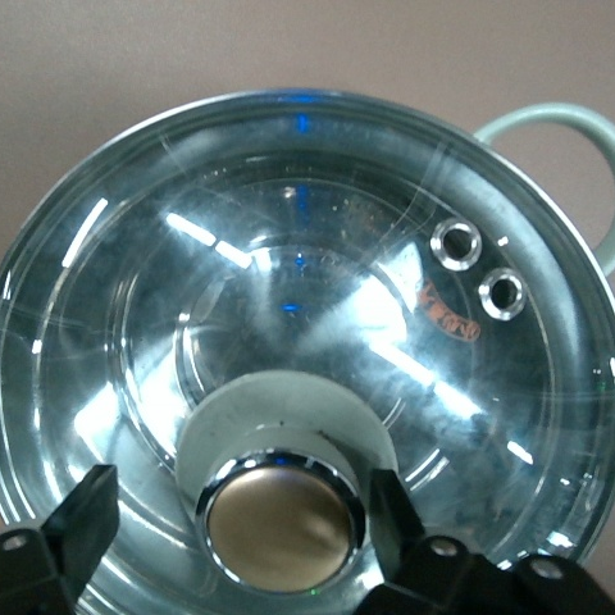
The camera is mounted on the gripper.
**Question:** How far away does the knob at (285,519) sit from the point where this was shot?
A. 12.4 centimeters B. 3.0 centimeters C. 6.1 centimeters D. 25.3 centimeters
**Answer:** A

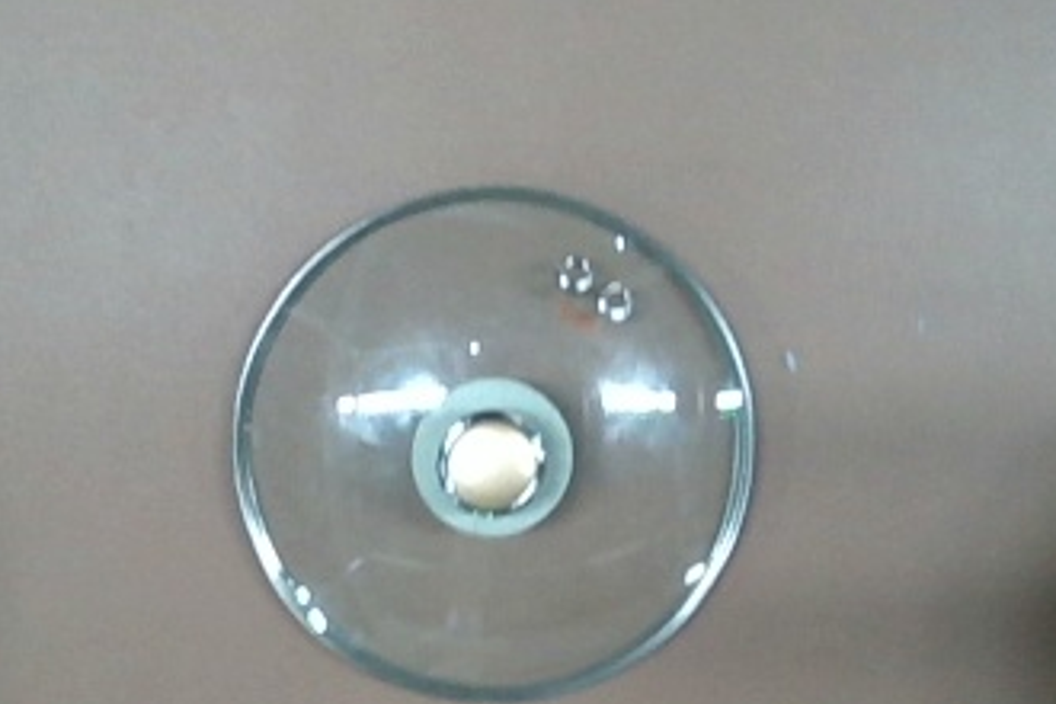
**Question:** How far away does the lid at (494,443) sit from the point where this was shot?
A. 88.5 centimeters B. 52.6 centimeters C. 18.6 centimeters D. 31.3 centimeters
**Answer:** B

